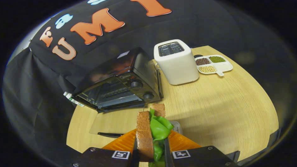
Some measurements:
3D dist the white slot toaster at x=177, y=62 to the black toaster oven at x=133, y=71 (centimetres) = 12.9
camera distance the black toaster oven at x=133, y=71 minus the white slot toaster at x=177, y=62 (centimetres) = -4.2
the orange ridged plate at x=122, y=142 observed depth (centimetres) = 9.2
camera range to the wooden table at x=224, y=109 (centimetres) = 21.9
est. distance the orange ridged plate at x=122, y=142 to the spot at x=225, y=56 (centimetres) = 47.9
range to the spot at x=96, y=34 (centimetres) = 53.6
